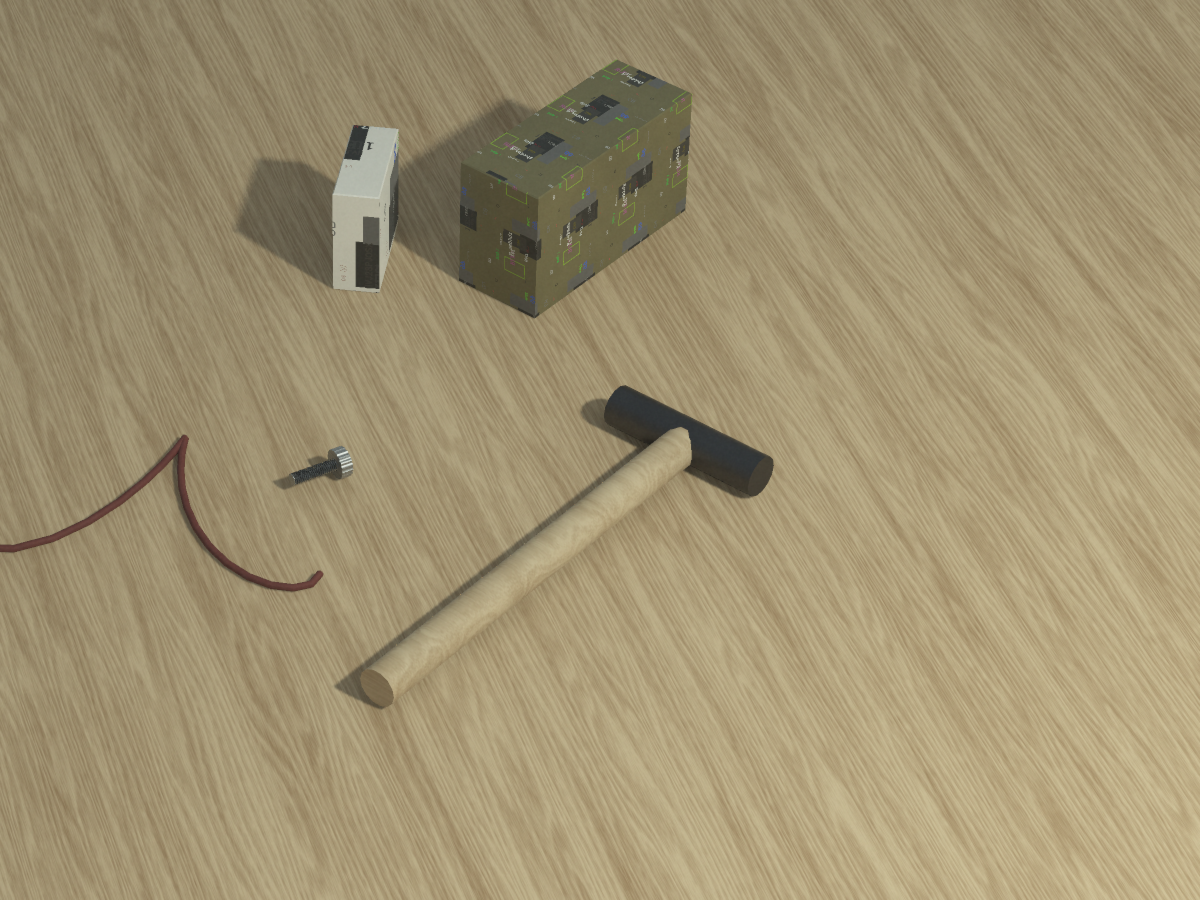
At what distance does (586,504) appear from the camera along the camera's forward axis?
2.285m

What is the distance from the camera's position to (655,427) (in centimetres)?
235.4

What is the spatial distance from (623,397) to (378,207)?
0.212m

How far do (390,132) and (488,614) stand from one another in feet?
1.378

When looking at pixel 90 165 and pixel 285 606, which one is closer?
pixel 285 606

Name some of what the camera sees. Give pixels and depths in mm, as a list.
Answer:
- box [365,209]: 2447 mm

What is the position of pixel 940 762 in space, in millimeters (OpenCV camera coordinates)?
(191, 175, 2157)

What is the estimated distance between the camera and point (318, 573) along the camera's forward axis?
2259 millimetres

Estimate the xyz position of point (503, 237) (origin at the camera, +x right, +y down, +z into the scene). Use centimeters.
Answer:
(-6.2, -13.6, 245.2)

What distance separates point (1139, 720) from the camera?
7.187ft

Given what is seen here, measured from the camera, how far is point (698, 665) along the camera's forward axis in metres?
2.214

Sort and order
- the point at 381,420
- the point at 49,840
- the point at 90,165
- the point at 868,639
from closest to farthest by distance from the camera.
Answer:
the point at 49,840
the point at 868,639
the point at 381,420
the point at 90,165

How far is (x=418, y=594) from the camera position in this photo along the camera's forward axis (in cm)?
225.5

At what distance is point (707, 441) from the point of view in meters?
2.338

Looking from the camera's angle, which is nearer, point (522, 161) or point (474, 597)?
point (474, 597)

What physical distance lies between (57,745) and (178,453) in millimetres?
264

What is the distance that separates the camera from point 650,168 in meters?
2.511

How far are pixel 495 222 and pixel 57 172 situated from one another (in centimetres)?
32.9
